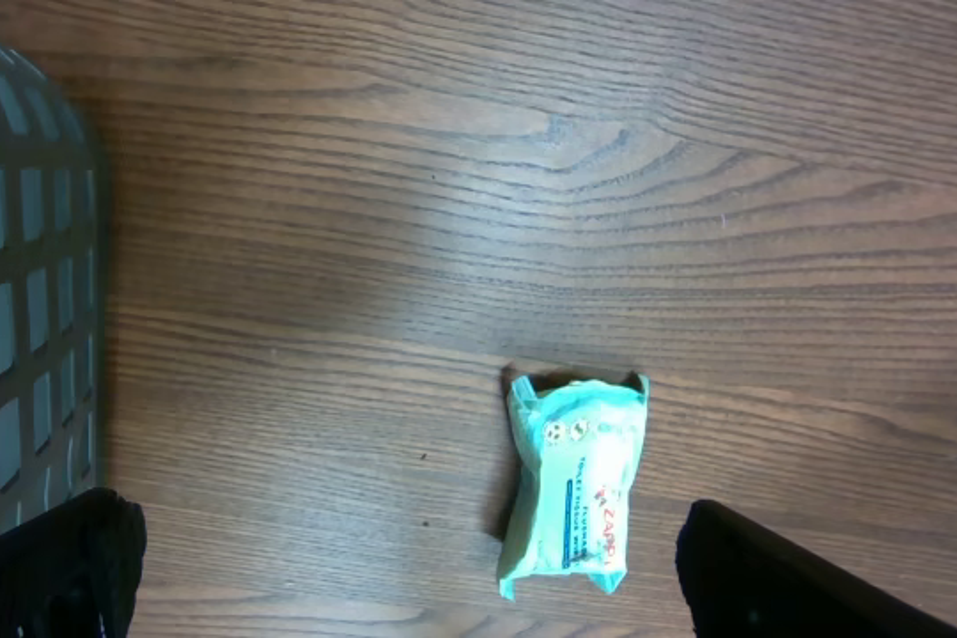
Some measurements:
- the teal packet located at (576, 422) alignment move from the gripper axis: 86 millimetres to the right, 99 millimetres down.
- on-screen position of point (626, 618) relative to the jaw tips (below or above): Below.
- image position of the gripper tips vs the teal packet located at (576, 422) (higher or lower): Lower.
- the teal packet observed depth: 285 millimetres.
